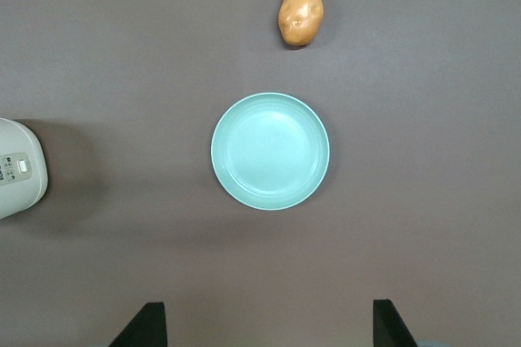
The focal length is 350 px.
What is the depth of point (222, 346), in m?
0.679
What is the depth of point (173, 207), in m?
0.627
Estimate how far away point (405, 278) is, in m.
0.653
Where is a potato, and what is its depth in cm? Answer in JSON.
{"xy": [302, 7], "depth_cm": 51.4}
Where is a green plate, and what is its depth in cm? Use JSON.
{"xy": [269, 149], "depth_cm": 59.7}
